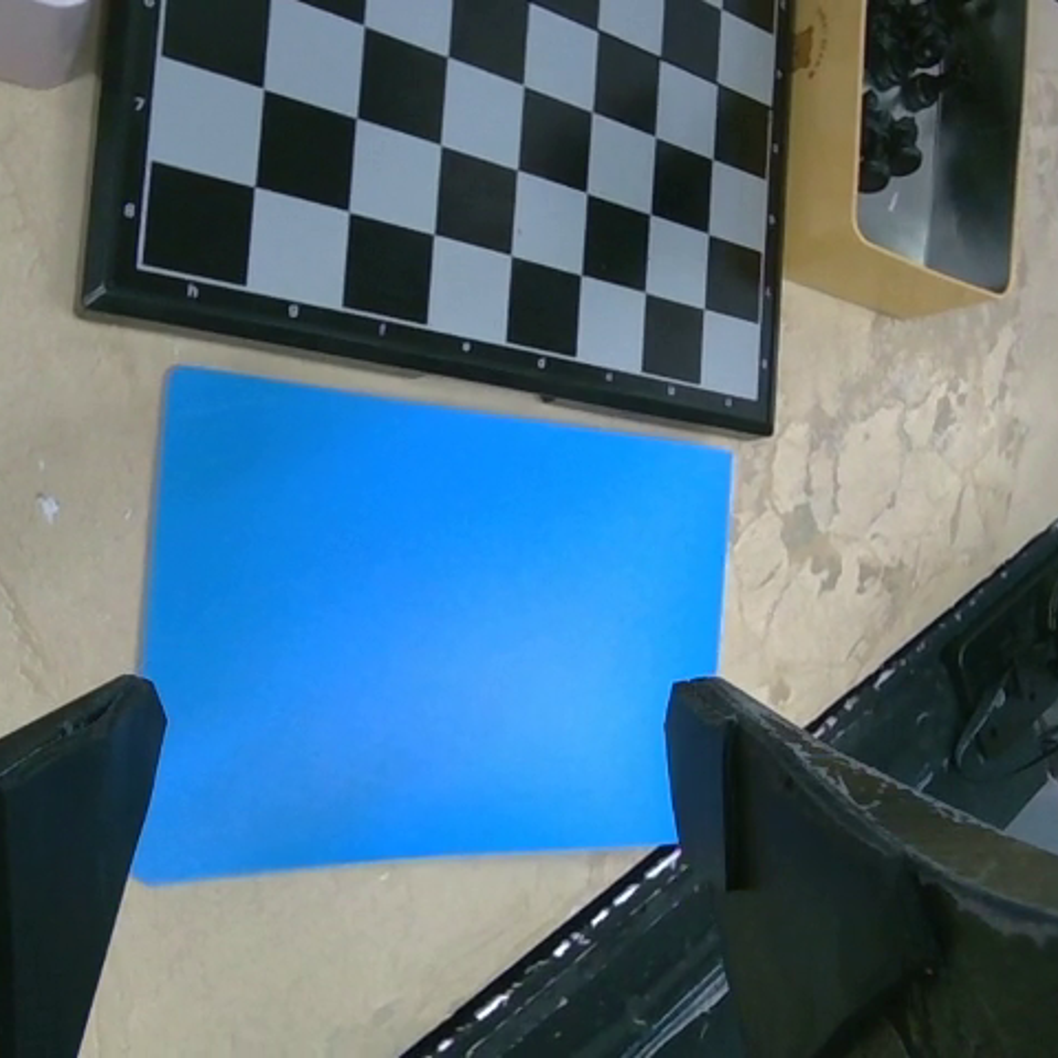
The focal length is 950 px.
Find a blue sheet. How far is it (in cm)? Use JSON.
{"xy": [430, 618], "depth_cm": 33.5}
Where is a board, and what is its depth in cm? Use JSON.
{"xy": [424, 186], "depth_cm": 32.2}
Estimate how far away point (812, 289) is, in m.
0.445
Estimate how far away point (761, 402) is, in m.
0.403
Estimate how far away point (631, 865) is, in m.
0.389
